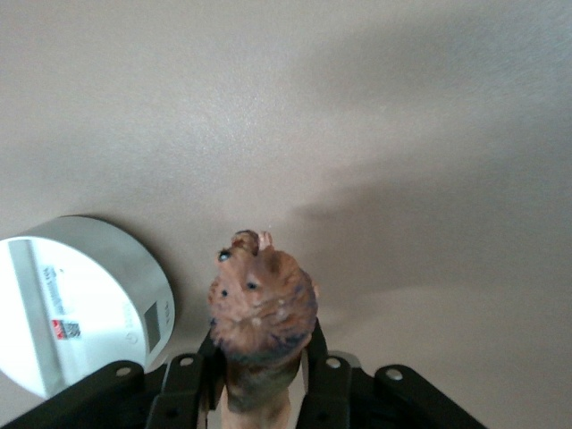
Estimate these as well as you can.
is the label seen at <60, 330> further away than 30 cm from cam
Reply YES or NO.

NO.

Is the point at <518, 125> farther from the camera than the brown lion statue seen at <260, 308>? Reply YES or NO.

YES.

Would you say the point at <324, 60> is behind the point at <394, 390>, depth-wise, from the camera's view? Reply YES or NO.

YES.

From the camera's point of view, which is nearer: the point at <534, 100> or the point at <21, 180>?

point at <534, 100>

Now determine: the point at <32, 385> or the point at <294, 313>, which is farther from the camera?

point at <32, 385>

